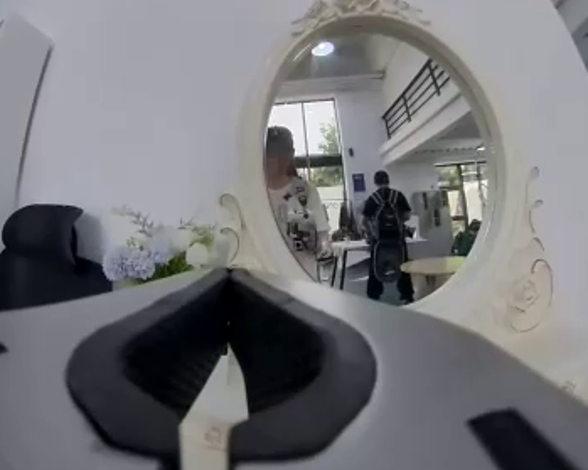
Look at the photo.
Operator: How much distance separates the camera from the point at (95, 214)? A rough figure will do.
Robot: 58 cm
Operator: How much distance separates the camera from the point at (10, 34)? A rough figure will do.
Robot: 38 cm
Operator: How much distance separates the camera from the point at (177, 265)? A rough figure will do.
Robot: 40 cm
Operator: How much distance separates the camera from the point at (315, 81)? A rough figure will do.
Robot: 48 cm
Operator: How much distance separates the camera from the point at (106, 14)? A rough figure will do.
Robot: 53 cm
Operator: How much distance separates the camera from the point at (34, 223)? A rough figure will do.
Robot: 51 cm
